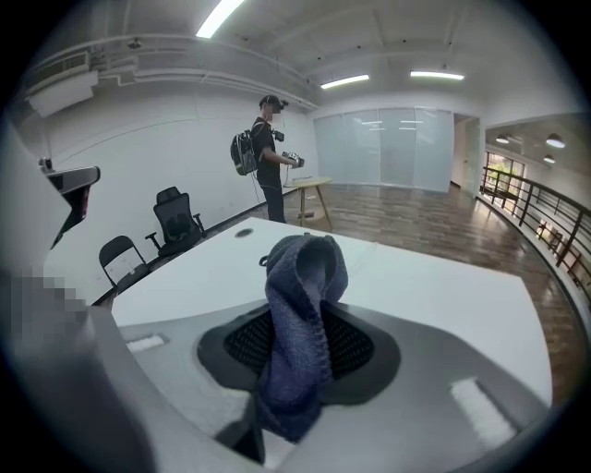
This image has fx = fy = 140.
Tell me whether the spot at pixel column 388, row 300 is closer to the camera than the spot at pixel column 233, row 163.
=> yep
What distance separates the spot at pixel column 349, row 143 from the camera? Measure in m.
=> 3.39 metres
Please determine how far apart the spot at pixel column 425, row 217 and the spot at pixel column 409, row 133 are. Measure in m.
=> 2.45 metres
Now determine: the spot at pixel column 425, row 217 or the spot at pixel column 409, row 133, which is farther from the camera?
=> the spot at pixel column 409, row 133
